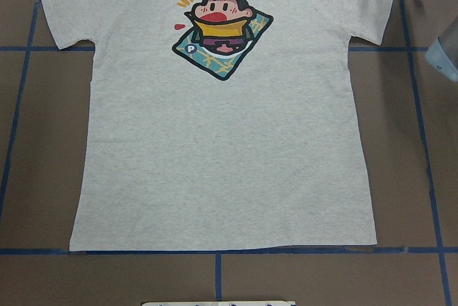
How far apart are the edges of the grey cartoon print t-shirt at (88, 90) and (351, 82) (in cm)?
52.9
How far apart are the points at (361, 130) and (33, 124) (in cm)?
63.7
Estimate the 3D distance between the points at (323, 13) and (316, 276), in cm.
53.1
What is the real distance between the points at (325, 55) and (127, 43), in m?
0.415
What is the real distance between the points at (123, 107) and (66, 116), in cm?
11.3
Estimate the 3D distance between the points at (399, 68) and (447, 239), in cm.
34.1
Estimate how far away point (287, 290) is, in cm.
73.5
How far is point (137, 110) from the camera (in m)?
0.846
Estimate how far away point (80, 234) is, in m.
0.758
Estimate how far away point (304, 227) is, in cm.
76.5
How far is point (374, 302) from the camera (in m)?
0.730
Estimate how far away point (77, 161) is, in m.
0.810
